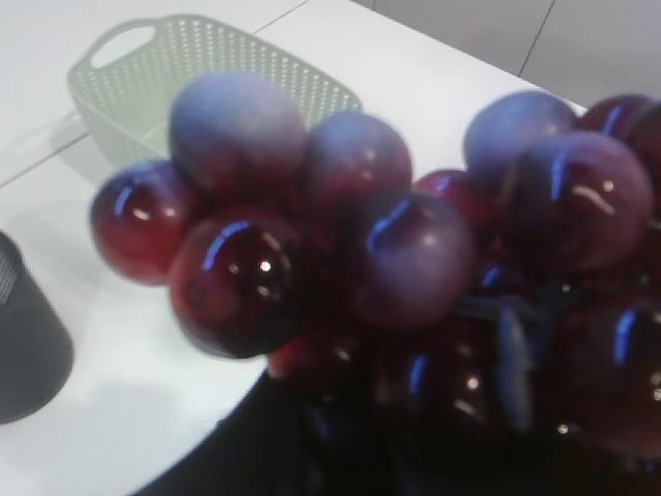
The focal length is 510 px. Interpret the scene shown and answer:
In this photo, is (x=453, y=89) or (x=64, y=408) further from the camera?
(x=453, y=89)

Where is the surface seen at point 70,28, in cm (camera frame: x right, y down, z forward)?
(-28.6, -22.3, 56.3)

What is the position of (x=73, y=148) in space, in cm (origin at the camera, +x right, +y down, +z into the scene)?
(-23.0, -7.4, 45.8)

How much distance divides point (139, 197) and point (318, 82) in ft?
1.248

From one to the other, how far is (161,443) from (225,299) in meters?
0.294

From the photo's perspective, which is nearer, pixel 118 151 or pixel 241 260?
pixel 241 260

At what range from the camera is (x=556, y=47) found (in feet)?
3.587

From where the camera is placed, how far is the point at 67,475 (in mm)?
301

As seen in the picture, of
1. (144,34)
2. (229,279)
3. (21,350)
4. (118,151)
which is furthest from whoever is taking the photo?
(144,34)

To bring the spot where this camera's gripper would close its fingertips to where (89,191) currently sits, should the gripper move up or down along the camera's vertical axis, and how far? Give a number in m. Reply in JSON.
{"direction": "up", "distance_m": 0.065}

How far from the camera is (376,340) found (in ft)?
0.254

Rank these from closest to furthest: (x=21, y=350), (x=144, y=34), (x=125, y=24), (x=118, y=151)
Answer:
(x=21, y=350) → (x=118, y=151) → (x=125, y=24) → (x=144, y=34)

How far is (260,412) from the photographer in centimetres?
8.3

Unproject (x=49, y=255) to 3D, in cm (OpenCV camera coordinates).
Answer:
(-21.4, 1.8, 38.9)

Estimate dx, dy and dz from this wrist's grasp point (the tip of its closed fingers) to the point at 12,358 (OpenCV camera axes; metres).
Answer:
(-0.173, 0.036, 0.154)

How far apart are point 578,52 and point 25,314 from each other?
1.128 m

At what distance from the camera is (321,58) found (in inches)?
23.18

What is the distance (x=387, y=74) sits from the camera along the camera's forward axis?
23.01 inches

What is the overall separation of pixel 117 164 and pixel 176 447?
222 millimetres

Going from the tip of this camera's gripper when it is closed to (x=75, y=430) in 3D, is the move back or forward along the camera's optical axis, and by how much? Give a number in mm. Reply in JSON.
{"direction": "forward", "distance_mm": 196}

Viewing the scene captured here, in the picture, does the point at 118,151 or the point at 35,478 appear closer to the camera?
the point at 35,478

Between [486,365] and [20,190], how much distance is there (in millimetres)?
454

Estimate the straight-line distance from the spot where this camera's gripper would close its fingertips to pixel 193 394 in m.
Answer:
0.248

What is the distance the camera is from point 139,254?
2.82 inches

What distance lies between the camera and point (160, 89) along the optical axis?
1.542 ft

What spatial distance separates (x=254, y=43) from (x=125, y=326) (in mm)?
259

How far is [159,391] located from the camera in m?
0.337
